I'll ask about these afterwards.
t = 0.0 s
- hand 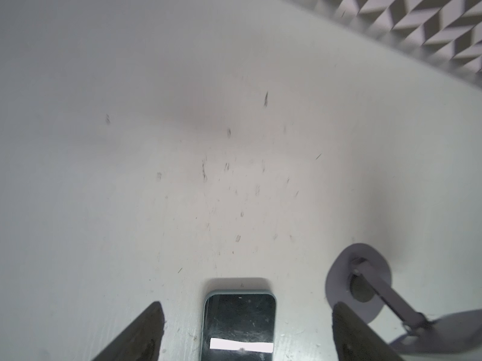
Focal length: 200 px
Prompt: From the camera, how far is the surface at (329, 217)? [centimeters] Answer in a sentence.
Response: The depth of the surface at (329, 217) is 22.0cm.

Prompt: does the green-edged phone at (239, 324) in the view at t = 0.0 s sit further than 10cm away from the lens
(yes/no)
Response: yes

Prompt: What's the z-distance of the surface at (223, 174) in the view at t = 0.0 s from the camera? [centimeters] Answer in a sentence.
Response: The distance from the camera to the surface at (223, 174) in the view at t = 0.0 s is 20.2cm.

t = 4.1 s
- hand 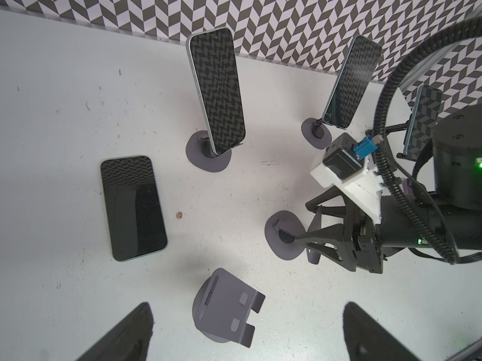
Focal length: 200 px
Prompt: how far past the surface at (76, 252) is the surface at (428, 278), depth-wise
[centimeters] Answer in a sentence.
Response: The extra depth of the surface at (428, 278) over the surface at (76, 252) is 16.0cm.

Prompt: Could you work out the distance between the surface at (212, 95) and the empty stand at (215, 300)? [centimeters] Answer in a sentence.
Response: Going straight from the surface at (212, 95) to the empty stand at (215, 300) covers 24.1cm.

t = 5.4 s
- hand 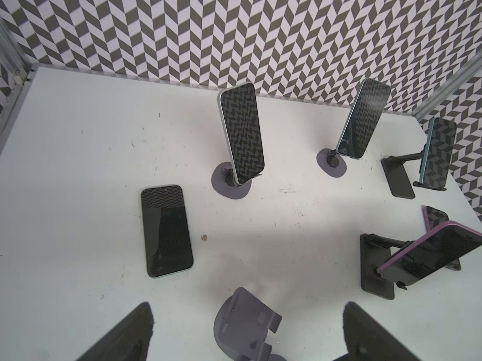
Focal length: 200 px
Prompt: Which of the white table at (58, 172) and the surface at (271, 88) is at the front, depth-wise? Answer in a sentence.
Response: The nearer to the camera, of the white table at (58, 172) and the surface at (271, 88), is the white table at (58, 172).

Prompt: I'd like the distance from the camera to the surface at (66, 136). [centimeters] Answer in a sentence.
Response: From the lens, the surface at (66, 136) is about 39.6cm away.

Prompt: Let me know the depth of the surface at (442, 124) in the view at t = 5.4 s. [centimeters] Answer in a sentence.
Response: Measured from the camera, the surface at (442, 124) in the view at t = 5.4 s is 46.0cm away.

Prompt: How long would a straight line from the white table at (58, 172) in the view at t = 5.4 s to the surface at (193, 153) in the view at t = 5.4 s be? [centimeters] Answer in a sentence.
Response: Measured in 3D, the distance from the white table at (58, 172) in the view at t = 5.4 s to the surface at (193, 153) in the view at t = 5.4 s is 23.5cm.

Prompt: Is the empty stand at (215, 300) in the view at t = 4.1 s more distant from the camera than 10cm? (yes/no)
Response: yes

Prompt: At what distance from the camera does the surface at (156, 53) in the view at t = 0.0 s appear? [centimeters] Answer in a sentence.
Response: The surface at (156, 53) in the view at t = 0.0 s lies at roughly 20.0cm from the camera.

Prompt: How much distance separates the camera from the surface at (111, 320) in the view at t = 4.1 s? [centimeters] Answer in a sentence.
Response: Relative to the camera, the surface at (111, 320) in the view at t = 4.1 s sits at a depth of 24.6cm.

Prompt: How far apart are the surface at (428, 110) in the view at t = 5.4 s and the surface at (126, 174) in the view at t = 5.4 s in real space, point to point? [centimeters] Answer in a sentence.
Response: Taking depth into account, the surface at (428, 110) in the view at t = 5.4 s and the surface at (126, 174) in the view at t = 5.4 s are 100.3cm apart.

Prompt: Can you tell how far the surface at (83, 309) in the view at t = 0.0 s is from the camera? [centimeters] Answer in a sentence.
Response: The distance between the lens and the surface at (83, 309) in the view at t = 0.0 s is 17.1cm.

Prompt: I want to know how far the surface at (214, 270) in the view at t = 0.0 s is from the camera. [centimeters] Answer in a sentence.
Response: Looking through the camera, the surface at (214, 270) in the view at t = 0.0 s is about 19.4cm away.

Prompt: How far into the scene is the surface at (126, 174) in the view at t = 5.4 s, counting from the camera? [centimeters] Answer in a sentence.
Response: The distance between the camera and the surface at (126, 174) in the view at t = 5.4 s comes out to 38.5cm.

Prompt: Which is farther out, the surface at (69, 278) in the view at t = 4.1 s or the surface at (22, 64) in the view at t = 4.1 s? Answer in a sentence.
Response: Comparing the surface at (69, 278) in the view at t = 4.1 s with the surface at (22, 64) in the view at t = 4.1 s, the object at greater depth is the surface at (22, 64) in the view at t = 4.1 s.

